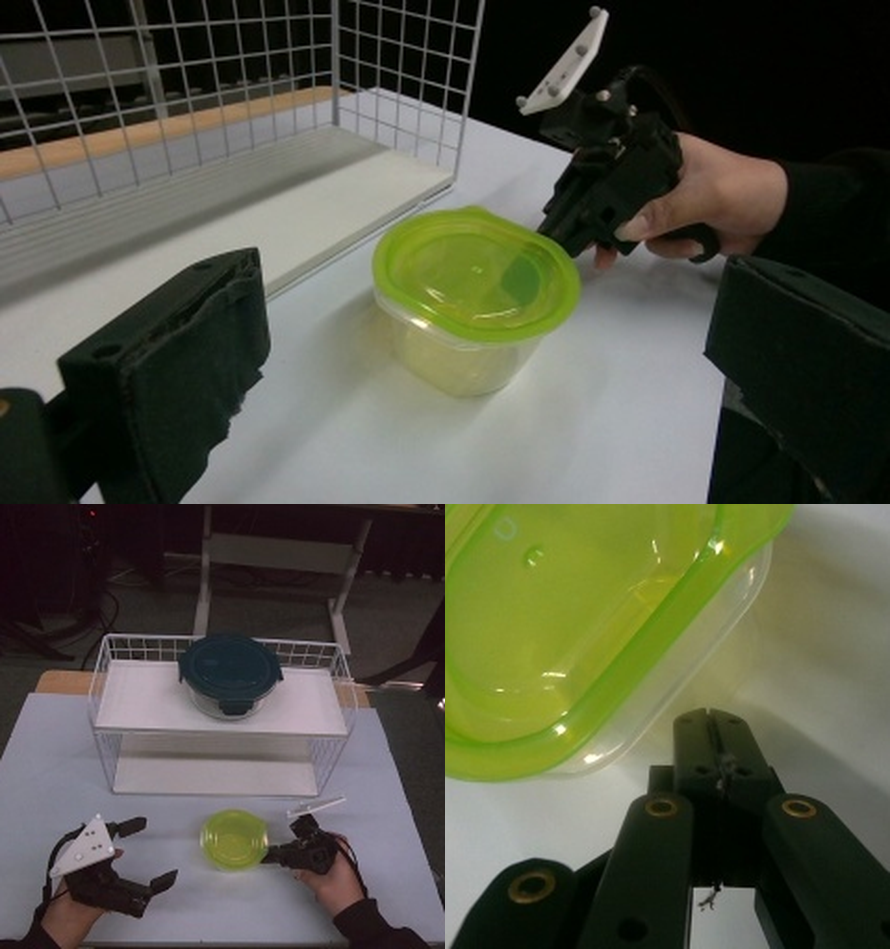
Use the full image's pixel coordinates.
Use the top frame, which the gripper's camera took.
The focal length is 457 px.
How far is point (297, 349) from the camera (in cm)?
25.2
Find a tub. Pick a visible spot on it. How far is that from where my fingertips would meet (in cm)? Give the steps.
Where the fingertips would meet: at (483, 282), depth ≈ 11.4 cm
Tub: at (475, 278), depth ≈ 23.2 cm
Forward = object depth − fingertip depth = 23.2 − 11.4 = 11.8 cm
Right of the fingertips ≈ 0.6 cm
Down from the fingertips ≈ 0.6 cm
Distance = √(forward² + right² + down²) = √(11.8² + 0.6² + 0.6²) = 11.8 cm
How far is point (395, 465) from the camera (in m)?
0.206
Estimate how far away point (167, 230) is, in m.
0.298
